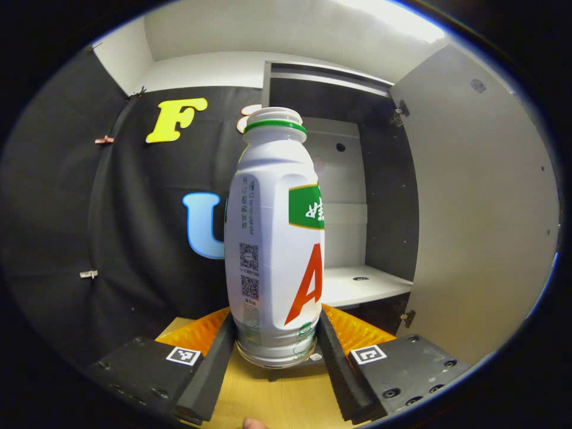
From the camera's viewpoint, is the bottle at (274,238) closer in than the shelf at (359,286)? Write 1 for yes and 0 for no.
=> 1
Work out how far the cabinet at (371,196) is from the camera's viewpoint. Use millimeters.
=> Maybe 614 millimeters.
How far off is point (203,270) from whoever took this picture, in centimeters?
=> Looks like 69.2 centimeters.
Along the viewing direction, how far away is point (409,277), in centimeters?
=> Maybe 39.2 centimeters.
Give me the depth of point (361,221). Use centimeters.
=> I'd estimate 63.4 centimeters.
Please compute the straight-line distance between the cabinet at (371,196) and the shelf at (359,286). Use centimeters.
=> It comes to 35.8 centimeters.
